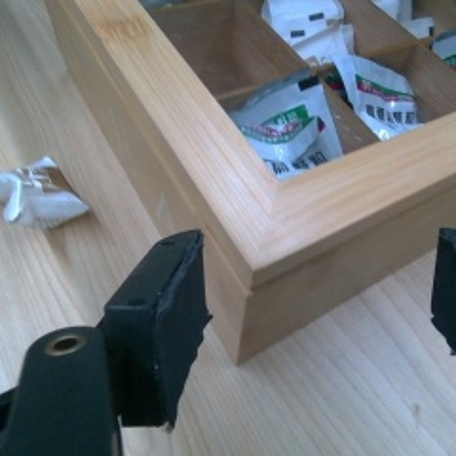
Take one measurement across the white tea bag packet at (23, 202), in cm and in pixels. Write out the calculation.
Real span ≈ 2.8 cm
Edges: (14, 170), (30, 227)
Apparent span = √((30 − 14)² + (227 − 170)²) = 59 px
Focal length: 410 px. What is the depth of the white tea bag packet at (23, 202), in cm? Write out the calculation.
Distance from the camera = focal length × real span / apparent span = 410 × 2.8 / 59 = 19.5 cm
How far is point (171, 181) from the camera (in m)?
0.148
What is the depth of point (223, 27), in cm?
22.2
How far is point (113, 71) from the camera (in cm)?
16.0
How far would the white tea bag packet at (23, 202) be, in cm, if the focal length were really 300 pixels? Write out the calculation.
Distance from the camera = focal length × real span / apparent span = 300 × 2.8 / 59 = 14.2 cm
